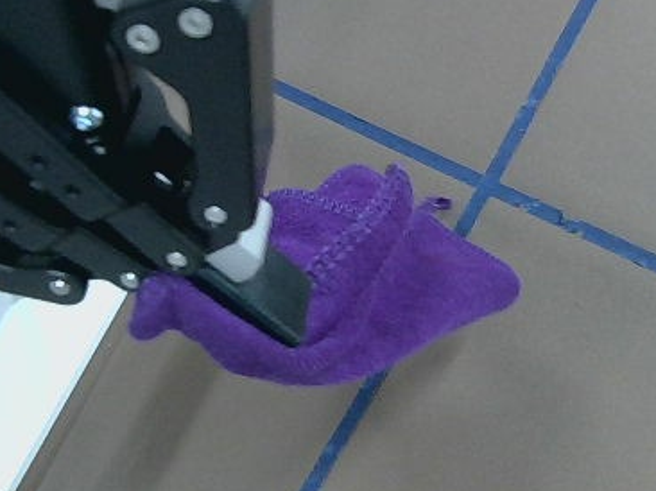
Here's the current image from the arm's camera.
Estimate depth: point (452, 38). Report lengths in inches.
about 21.7 inches

So how far away from us is point (282, 120) in this picture? Report lengths in inches.
about 22.0 inches

Which one's nearer, point (540, 280) or point (90, 85)?
point (90, 85)

How much extra distance from the camera does point (370, 155) have compared with point (181, 217)? Report lengths in inches.
about 13.1 inches

distance camera point (94, 382)
Report lengths in inches.
about 21.0 inches

